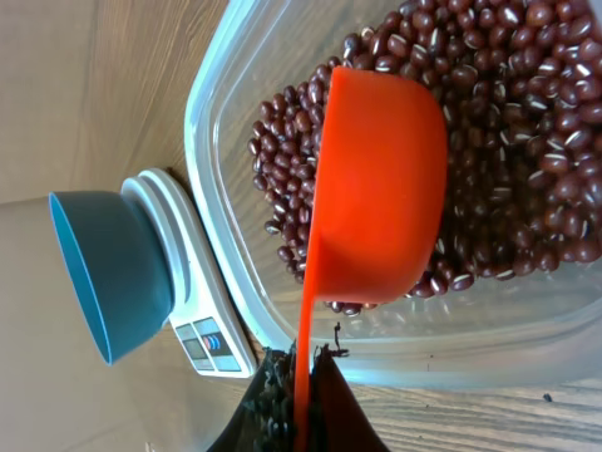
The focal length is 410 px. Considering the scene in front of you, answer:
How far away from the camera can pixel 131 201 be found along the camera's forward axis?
0.370m

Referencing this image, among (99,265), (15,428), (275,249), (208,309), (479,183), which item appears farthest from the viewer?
(15,428)

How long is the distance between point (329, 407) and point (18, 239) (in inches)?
45.72

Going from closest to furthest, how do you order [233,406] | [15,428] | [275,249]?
[275,249] < [233,406] < [15,428]

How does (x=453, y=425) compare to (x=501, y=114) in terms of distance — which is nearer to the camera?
(x=501, y=114)

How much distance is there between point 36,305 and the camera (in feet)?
3.310

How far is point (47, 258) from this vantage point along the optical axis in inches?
40.73

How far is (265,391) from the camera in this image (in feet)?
0.239

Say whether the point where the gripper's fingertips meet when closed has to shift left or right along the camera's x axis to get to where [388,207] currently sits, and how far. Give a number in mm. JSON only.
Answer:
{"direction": "right", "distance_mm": 18}

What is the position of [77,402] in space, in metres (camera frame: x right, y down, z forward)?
(-0.562, 0.443, 1.031)

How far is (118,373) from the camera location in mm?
1093

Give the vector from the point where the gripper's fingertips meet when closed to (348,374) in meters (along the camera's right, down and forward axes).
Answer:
(0.012, 0.011, 0.029)

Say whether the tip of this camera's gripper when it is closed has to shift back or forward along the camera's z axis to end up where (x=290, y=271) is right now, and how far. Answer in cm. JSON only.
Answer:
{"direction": "forward", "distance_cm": 8.0}

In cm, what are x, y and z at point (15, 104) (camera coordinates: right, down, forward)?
(-42.0, -17.9, 60.4)

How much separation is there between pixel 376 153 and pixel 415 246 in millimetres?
24

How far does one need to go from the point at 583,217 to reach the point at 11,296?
1178 mm

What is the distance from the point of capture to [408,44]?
122mm

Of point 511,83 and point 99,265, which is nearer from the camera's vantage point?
point 511,83

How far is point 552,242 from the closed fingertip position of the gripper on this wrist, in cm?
7.1

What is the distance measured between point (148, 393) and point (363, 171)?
0.923 metres

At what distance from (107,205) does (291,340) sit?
10.19 inches

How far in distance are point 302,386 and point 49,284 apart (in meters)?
1.153

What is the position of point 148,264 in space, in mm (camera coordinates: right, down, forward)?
(-127, 32, 344)

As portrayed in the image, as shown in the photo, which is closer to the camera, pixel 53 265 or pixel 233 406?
pixel 233 406

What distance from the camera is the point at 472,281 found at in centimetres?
12.6

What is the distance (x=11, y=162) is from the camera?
0.777 m

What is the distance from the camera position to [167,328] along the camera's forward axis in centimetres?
59.6
